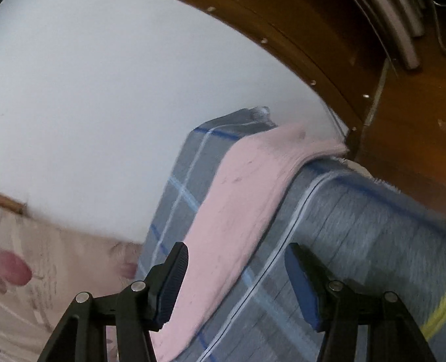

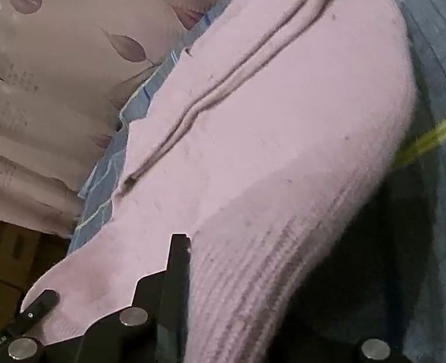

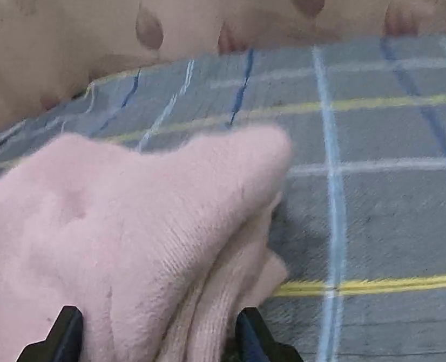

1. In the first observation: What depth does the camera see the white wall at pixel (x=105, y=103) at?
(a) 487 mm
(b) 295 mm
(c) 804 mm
(b)
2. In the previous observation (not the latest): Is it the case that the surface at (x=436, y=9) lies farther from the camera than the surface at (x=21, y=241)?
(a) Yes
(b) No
(b)
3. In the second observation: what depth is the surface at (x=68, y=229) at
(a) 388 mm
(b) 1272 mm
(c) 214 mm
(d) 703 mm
(b)
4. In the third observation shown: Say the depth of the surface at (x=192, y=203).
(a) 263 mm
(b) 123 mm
(b)
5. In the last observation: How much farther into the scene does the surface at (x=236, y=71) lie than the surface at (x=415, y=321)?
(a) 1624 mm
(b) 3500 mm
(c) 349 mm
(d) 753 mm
(c)
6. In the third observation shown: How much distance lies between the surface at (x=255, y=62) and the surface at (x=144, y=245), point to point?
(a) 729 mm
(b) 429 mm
(b)
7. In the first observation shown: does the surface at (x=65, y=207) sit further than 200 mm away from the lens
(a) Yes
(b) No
(a)
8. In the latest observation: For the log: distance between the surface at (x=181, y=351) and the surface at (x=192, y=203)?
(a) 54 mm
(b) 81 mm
(a)
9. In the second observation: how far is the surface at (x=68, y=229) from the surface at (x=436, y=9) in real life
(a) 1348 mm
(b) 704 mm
(a)
